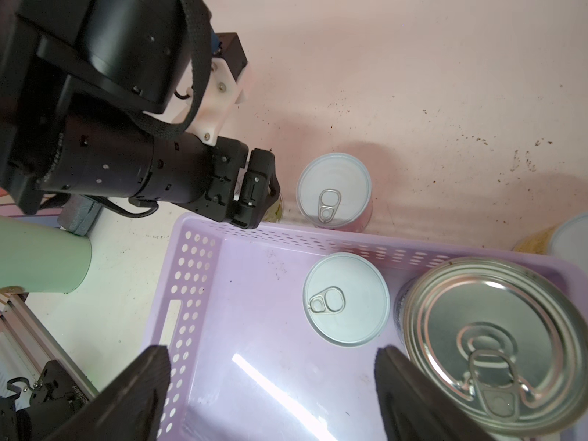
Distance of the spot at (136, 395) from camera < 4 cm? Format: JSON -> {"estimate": false}
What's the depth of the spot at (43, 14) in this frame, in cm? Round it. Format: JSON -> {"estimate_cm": 9}
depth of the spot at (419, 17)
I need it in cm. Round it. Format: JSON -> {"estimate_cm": 35}
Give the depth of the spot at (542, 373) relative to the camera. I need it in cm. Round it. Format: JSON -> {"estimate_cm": 14}
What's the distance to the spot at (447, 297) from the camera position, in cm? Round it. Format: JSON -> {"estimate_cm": 16}
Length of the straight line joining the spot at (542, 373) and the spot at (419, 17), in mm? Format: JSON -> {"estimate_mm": 393}
